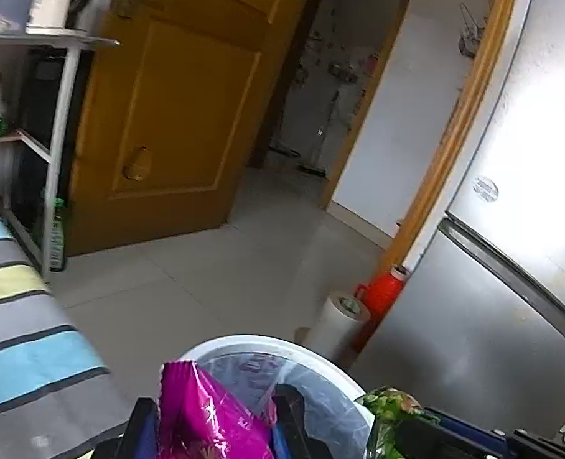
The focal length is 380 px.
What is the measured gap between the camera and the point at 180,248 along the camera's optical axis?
57.38 inches

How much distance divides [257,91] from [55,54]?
788 mm

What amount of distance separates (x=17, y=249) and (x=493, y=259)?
0.746 meters

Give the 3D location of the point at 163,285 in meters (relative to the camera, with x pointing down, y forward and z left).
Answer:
(0.180, 1.198, 0.388)

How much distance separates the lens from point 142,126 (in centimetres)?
114.1

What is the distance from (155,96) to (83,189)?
373mm

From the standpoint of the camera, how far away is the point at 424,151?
2.316 m

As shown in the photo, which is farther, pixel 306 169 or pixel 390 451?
pixel 306 169

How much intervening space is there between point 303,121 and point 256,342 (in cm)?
331.9

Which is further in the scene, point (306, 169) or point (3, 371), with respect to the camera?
point (306, 169)

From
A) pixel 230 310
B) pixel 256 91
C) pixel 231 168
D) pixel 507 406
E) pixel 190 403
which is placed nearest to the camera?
pixel 190 403

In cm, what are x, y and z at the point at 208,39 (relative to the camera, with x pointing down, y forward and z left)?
(-65.1, 116.3, 21.2)

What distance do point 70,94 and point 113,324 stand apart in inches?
24.74

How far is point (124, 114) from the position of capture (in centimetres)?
106.0

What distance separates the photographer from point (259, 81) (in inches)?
58.32

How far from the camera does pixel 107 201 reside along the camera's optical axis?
1.162m

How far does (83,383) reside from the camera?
219 millimetres

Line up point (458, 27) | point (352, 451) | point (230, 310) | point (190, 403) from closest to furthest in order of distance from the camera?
point (190, 403)
point (352, 451)
point (230, 310)
point (458, 27)

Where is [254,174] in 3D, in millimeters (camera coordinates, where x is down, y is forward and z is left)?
(-419, 2884, 199)

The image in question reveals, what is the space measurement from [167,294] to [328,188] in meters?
1.762

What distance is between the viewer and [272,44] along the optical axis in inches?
55.99

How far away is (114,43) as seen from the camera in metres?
0.788

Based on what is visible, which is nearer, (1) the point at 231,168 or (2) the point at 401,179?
(1) the point at 231,168
